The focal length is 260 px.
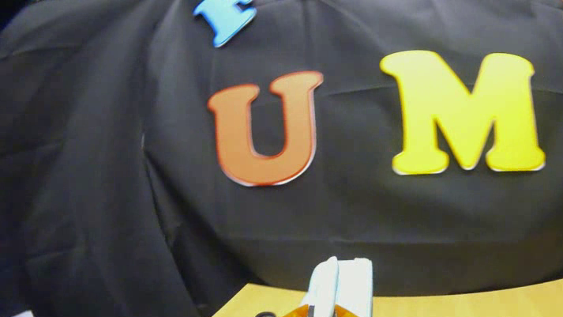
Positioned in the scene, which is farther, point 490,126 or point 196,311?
point 196,311

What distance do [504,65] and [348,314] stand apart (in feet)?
1.945

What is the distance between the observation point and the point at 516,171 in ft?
1.115

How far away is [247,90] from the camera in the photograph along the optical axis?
0.596 metres

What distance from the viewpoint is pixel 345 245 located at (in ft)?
1.659

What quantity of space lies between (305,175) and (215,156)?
250 mm

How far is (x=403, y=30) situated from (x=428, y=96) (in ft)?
0.605

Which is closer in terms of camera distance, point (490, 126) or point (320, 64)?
point (490, 126)

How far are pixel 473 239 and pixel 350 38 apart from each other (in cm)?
56.6

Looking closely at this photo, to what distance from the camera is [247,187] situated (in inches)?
23.75

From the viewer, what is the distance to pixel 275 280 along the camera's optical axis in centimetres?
59.1

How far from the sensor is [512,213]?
34.1cm

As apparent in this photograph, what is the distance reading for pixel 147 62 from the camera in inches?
27.60

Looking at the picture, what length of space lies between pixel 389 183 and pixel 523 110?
0.360 meters

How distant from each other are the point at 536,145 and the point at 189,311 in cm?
107.1

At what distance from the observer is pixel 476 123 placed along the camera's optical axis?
38.0cm

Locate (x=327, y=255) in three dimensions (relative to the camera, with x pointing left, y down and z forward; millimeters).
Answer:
(-101, 252, 525)

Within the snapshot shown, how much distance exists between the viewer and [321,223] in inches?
20.71

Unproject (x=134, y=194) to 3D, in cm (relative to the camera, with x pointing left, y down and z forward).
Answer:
(44.0, 9.8, 64.4)

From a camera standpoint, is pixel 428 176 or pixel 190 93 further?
pixel 190 93

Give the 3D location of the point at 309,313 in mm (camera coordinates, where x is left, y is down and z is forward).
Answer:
(-12, 94, 110)
